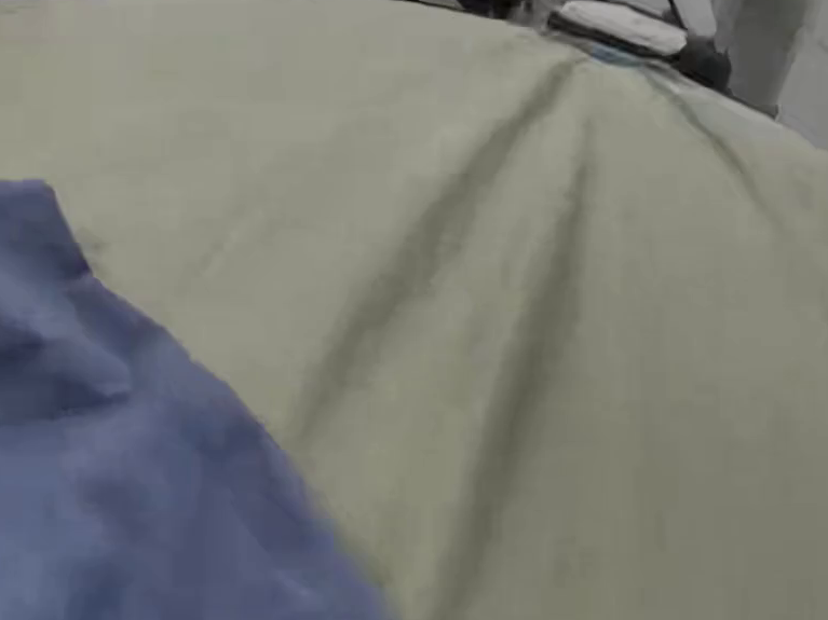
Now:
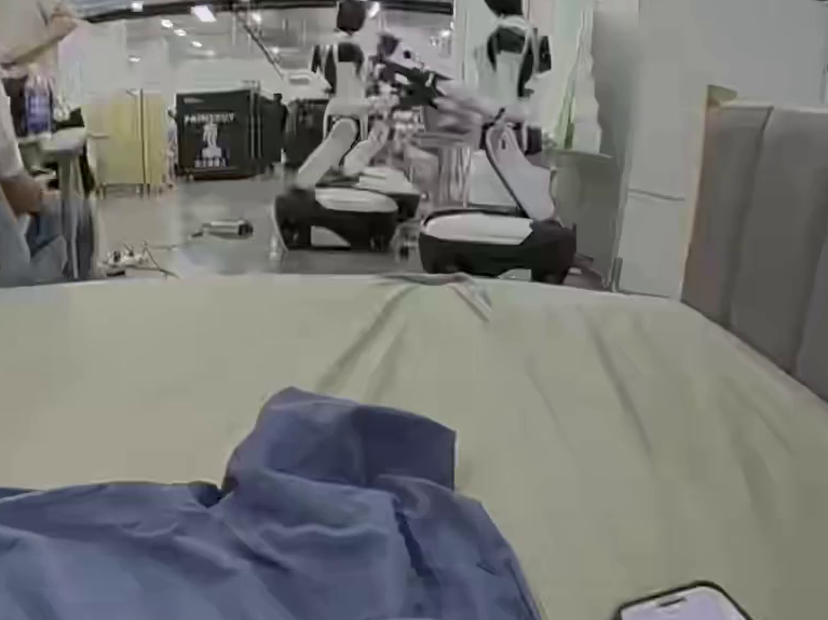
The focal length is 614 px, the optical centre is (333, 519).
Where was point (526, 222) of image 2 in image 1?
[681, 33]
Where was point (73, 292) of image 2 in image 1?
[51, 5]
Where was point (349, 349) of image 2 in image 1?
[465, 120]
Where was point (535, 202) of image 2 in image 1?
[696, 15]
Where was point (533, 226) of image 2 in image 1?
[689, 40]
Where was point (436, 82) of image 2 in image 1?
out of view
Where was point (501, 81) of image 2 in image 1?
out of view
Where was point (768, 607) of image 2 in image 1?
out of view
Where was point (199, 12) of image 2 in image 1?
out of view
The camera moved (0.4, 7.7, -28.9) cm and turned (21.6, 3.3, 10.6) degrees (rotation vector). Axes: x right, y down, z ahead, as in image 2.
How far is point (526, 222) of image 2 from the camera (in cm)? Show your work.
Match in image 1: (681, 33)
Lens distortion: too large to triangulate
Depth ~ 243.3 cm
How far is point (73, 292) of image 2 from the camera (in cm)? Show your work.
Match in image 1: (51, 5)
Lens distortion: too large to triangulate
Depth ~ 81.7 cm
